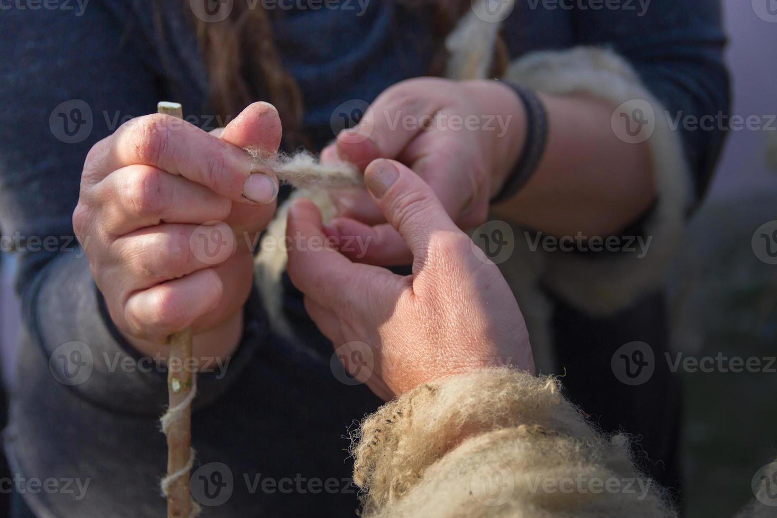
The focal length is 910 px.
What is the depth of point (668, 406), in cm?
58.2
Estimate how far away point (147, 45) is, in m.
0.466
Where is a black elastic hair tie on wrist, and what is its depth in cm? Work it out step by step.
Pixel: (530, 145)
Edges: (514, 195), (536, 94)
Span in pixels = sqrt((536 - 514)**2 + (195 - 94)**2) = 103 px
Real span ~ 5.5 cm
Depth = focal length * real span / span in pixels = 910 * 5.5 / 103 = 48.6 cm
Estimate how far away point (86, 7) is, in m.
0.451
